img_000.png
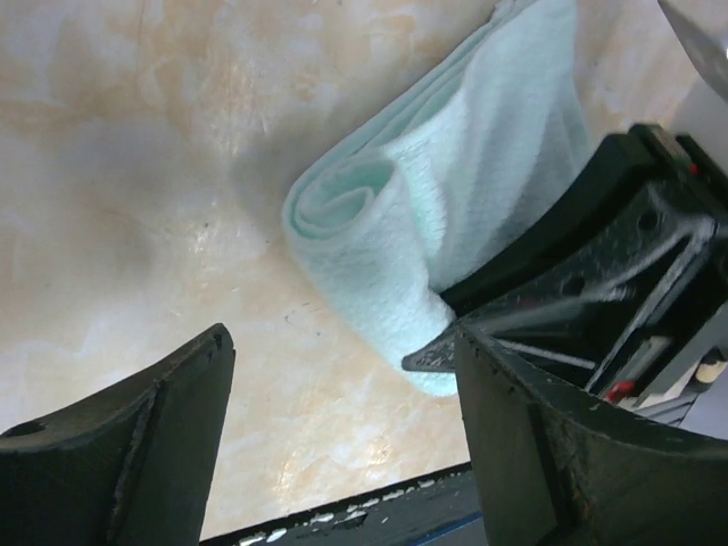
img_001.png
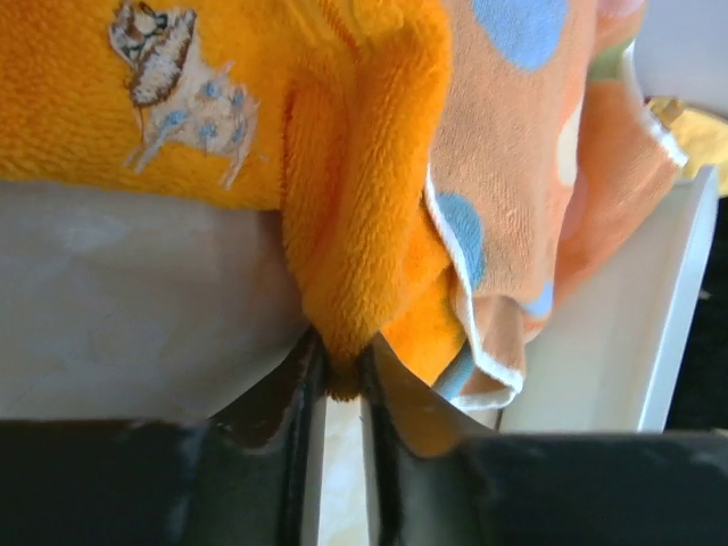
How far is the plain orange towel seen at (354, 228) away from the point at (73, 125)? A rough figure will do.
6 centimeters or so.
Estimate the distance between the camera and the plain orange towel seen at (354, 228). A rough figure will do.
About 11 centimeters from the camera.
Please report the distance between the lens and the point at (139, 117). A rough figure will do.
It's about 8 centimeters away.
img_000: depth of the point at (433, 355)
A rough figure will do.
Approximately 21 centimeters.
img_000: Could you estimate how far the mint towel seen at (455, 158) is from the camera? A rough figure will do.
Estimated at 20 centimeters.
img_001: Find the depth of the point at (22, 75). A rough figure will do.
I'd say 7 centimeters.
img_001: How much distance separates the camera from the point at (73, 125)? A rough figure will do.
That's 8 centimeters.
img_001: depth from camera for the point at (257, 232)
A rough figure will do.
Somewhere near 12 centimeters.
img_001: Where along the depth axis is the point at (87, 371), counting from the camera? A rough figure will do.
The camera is 10 centimeters from the point at (87, 371).
